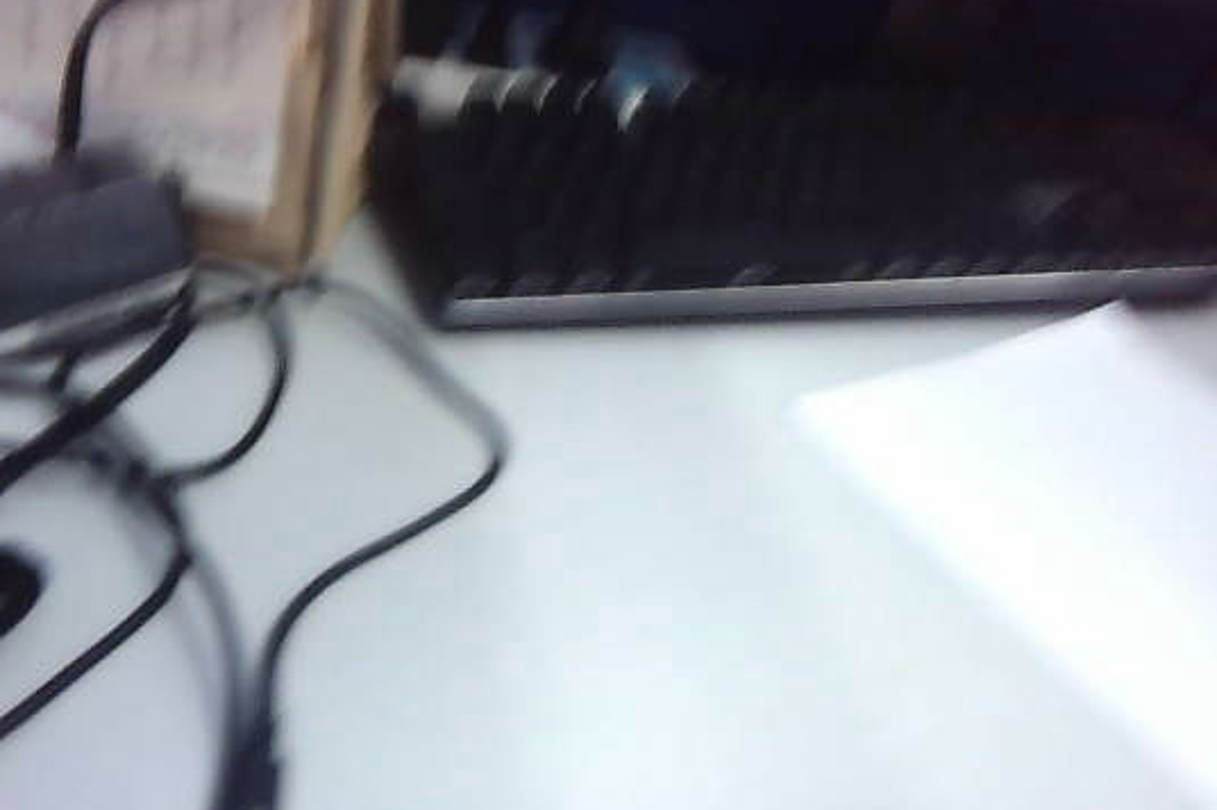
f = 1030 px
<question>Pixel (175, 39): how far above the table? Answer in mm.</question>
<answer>83</answer>
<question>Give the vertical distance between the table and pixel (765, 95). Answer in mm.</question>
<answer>49</answer>
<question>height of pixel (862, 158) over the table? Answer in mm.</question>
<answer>43</answer>
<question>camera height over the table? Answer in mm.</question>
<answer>225</answer>
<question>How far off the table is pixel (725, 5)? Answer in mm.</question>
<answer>57</answer>
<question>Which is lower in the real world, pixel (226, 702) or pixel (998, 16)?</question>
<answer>pixel (226, 702)</answer>
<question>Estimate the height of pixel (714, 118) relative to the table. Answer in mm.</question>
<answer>46</answer>
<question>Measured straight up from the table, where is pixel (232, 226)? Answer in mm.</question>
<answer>23</answer>
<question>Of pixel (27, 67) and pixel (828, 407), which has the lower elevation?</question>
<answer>pixel (828, 407)</answer>
